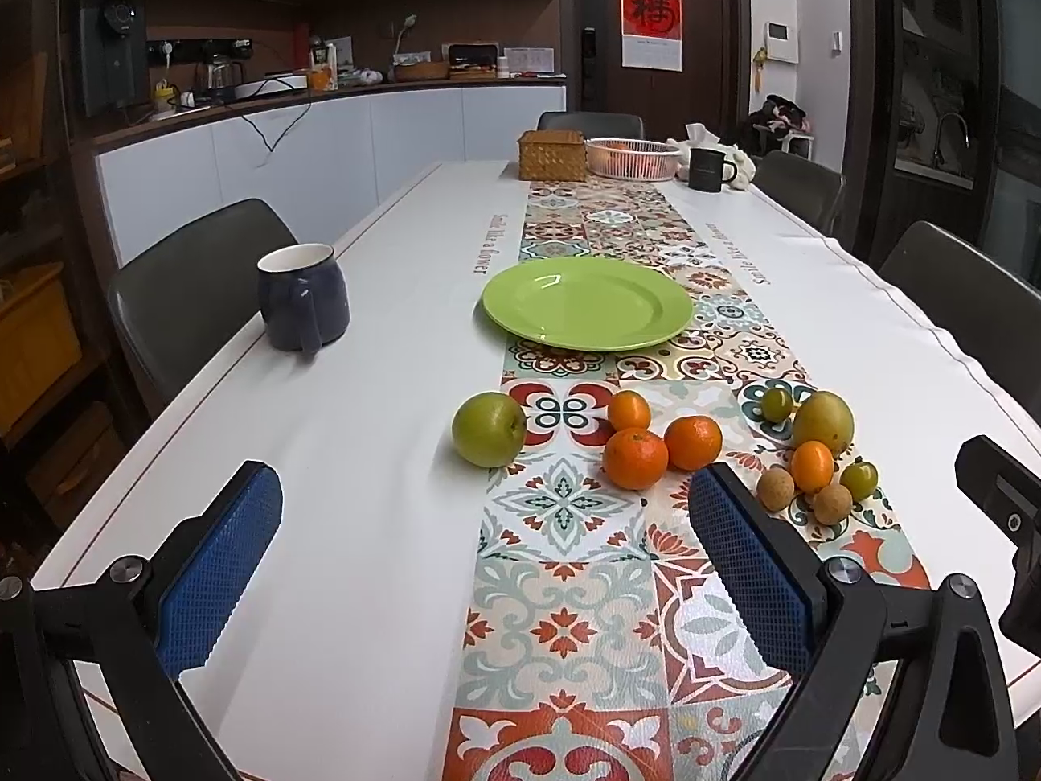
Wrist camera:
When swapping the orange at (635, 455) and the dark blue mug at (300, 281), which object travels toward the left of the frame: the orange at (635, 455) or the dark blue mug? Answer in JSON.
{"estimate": "the orange"}
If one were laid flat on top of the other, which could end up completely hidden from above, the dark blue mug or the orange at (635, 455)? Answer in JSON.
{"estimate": "the orange"}
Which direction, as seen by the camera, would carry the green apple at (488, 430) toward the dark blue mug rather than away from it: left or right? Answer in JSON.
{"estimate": "left"}
